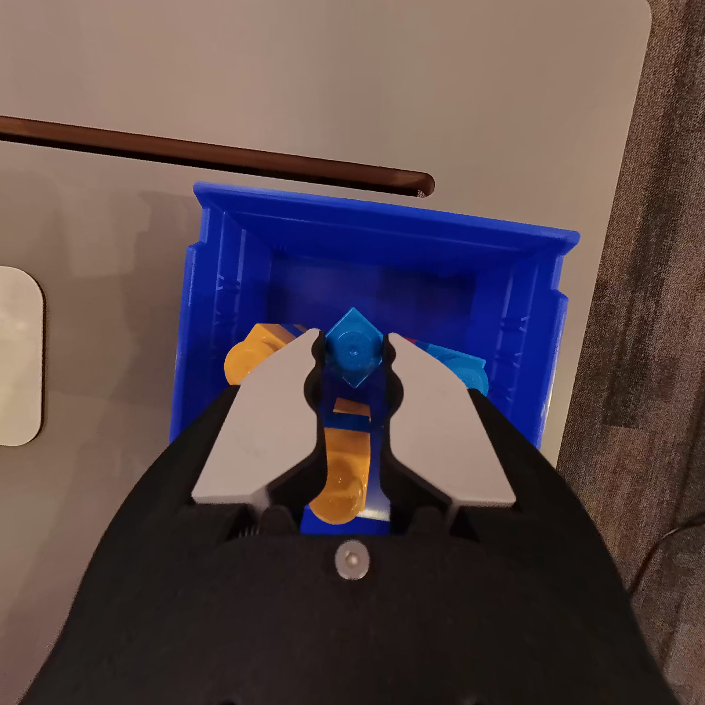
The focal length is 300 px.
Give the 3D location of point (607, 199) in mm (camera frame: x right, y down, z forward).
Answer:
(218, -131, 253)

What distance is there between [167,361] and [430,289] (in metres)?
0.252

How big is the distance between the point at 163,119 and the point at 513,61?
0.299m

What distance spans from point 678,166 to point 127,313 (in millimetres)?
1565

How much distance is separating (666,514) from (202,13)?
5.845 feet

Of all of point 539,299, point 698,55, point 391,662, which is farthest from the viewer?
point 698,55

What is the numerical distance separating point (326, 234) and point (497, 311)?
0.138 m

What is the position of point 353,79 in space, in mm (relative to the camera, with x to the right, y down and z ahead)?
(1, -231, 249)

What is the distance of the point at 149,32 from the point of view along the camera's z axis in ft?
0.818

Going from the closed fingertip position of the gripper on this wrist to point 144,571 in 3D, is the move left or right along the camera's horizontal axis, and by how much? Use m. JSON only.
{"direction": "left", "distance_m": 0.037}

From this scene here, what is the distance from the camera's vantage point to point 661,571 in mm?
1122

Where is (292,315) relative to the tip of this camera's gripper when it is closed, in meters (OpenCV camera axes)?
(-0.054, -0.026, 0.123)

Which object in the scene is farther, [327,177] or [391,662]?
[327,177]

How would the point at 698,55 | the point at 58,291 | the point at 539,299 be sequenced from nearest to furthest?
the point at 539,299
the point at 58,291
the point at 698,55

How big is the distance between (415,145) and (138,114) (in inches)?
9.46

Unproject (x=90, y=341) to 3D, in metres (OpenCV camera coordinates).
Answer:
(-0.245, -0.010, 0.277)

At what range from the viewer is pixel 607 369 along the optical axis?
1.048 meters

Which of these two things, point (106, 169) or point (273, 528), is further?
point (106, 169)

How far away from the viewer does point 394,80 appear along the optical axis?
249mm

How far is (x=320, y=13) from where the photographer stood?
24.5 cm

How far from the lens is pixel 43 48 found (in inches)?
9.94

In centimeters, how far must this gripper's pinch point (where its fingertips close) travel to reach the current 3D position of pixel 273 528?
9.8

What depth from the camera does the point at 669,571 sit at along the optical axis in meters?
1.122

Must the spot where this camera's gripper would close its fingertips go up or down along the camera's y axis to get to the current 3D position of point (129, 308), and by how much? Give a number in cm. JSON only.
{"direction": "up", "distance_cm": 3.3}

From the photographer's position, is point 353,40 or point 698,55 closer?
point 353,40

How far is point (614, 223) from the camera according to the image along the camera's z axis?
99.6cm

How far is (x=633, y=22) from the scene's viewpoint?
0.785ft
